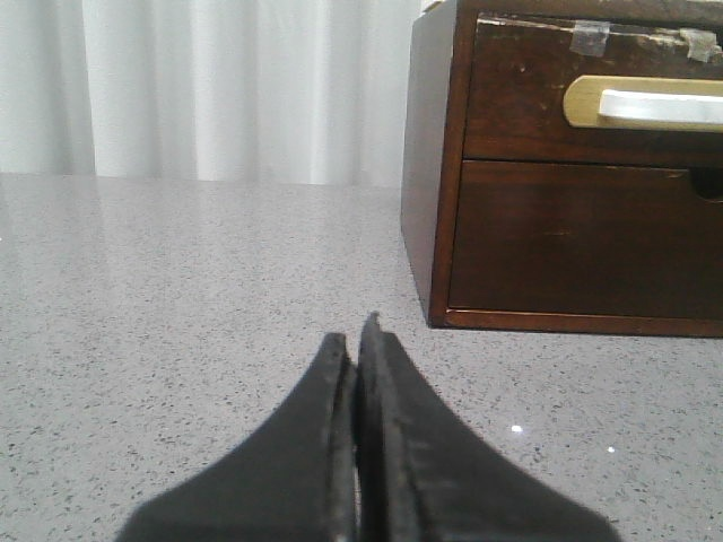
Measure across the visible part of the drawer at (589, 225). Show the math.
Real size ≈ 10.0 cm
Edges: (585, 314), (592, 166)
Size in the image = √((592 - 585)² + (314 - 166)²) = 148 px
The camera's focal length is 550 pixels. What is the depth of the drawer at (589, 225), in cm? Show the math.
Depth = focal length · real size / size in the image = 550 · 10.0 / 148 = 37.2 cm
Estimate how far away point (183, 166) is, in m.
0.786
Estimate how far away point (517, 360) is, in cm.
34.1
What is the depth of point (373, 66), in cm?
74.3
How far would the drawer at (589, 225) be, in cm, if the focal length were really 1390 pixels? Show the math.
Depth = focal length · real size / size in the image = 1390 · 10.0 / 148 = 93.9 cm
